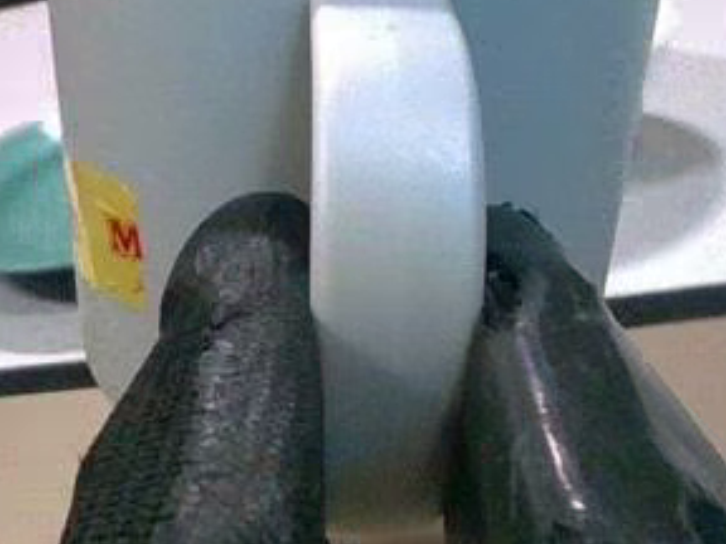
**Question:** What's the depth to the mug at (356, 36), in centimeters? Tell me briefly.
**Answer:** About 7.8 cm from the camera.

